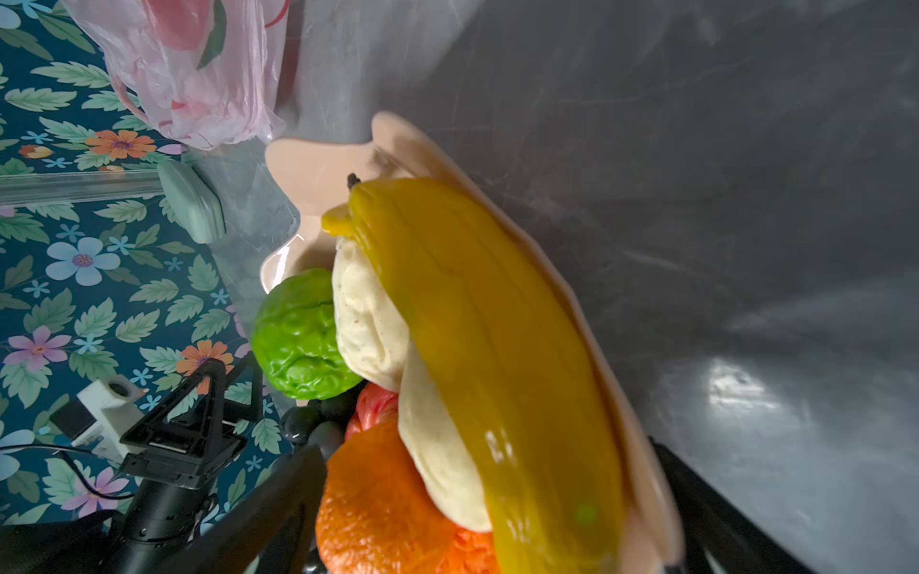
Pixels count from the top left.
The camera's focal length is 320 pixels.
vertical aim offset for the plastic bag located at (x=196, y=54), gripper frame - up 110 mm
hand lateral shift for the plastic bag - left 155 mm
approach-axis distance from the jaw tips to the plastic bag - 151 mm
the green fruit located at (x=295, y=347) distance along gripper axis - 59 mm
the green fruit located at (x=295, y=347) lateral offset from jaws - left 84 mm
